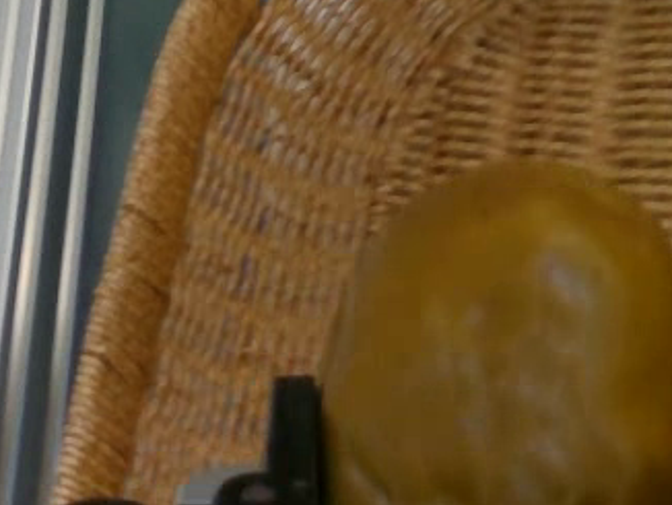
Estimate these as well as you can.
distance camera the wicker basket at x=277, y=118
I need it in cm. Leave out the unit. 39.3
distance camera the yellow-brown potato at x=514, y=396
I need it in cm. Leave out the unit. 15.8
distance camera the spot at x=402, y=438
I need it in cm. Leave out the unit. 16.2
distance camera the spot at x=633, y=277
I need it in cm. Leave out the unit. 16.5
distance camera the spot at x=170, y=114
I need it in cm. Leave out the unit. 36.2
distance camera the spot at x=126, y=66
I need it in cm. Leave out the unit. 60.7
